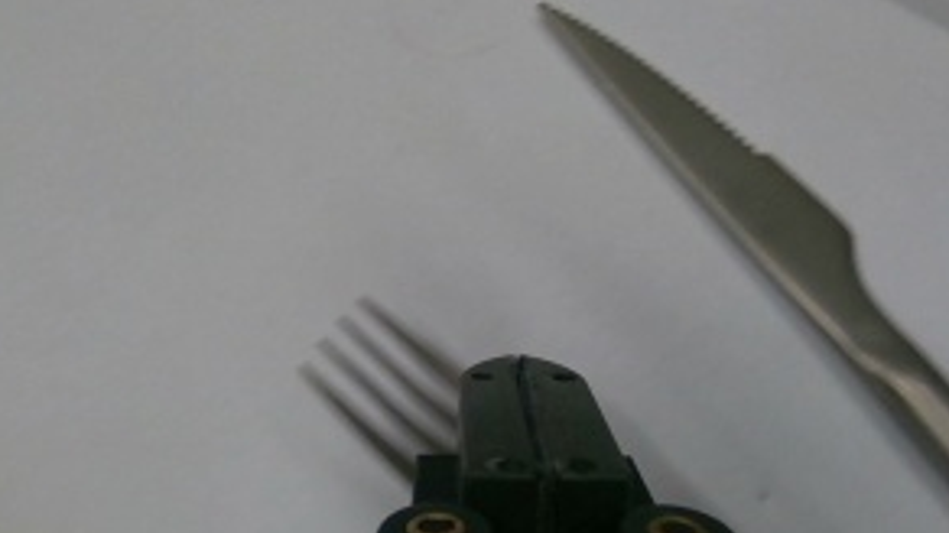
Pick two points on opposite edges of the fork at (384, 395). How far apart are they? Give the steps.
True size ≈ 2.3 cm
Endpoints: (351, 429), (433, 346)
Size in the image = √((433 − 351)² + (429 − 346)²) = 117 px
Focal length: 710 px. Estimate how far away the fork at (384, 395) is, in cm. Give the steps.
Depth = focal length × true size / size in the image = 710 × 2.3 / 117 = 14.0 cm
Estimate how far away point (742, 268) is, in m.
0.14
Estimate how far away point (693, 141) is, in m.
0.16
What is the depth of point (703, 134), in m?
0.16
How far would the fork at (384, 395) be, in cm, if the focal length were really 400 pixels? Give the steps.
Depth = focal length × true size / size in the image = 400 × 2.3 / 117 = 7.9 cm
